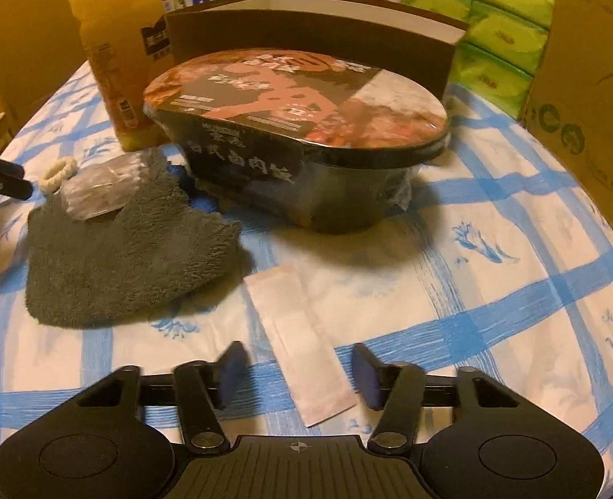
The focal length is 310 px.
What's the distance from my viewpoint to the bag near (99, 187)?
around 19.2 centimetres
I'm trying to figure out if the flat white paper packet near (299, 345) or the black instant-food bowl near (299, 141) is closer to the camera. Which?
the black instant-food bowl
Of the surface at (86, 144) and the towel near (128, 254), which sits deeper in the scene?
the surface at (86, 144)
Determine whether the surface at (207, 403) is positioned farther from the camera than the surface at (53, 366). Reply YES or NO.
NO
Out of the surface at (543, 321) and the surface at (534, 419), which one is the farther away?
the surface at (543, 321)
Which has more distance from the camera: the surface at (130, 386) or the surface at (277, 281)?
the surface at (277, 281)
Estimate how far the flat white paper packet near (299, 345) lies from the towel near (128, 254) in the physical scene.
around 11.8 centimetres
